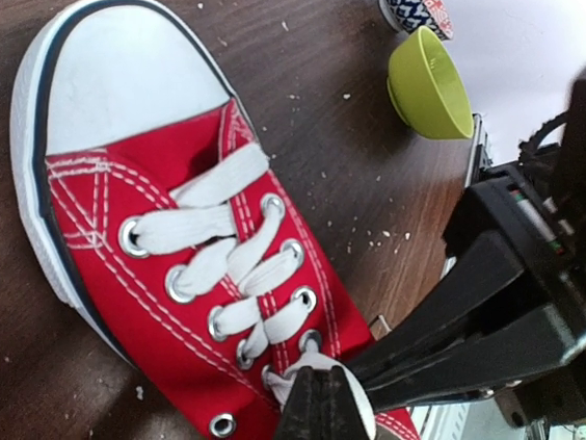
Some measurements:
Because of the patterned bowl @ (410, 3), which side of the frame is the risky lane, right or left? right
Which direction, left or right, do you sweep the green cup to get it farther from the gripper, as the camera sees it? right
If the gripper needs to reach the green cup, does it go left or right from the camera's viewpoint? right
With the gripper at the image centre, which of its sides is less likely to bump the patterned bowl @ (410, 3), right or left? left
